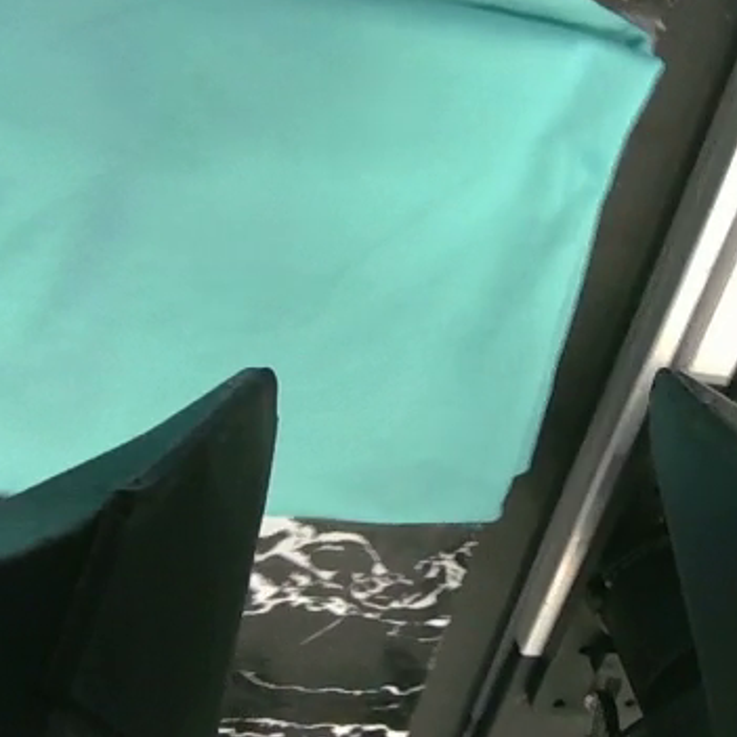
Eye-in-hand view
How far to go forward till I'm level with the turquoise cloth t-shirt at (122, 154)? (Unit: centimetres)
11.0 centimetres.

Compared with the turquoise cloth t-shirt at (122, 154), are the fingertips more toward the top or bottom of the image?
Bottom.

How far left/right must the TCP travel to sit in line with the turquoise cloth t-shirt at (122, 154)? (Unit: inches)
Left 4.1 inches.

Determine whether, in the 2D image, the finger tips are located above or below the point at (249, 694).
Above.

